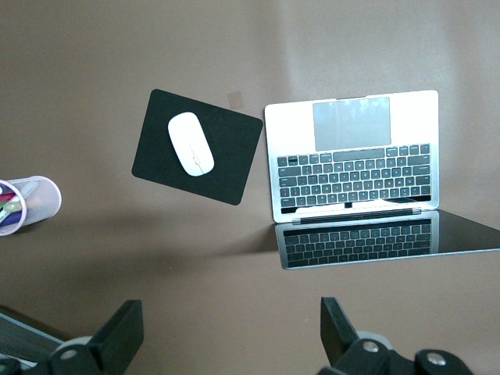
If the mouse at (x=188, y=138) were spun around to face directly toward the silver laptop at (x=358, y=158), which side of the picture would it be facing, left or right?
Right.
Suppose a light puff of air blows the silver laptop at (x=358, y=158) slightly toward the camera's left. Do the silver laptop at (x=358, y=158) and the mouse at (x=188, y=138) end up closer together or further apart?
Closer together.
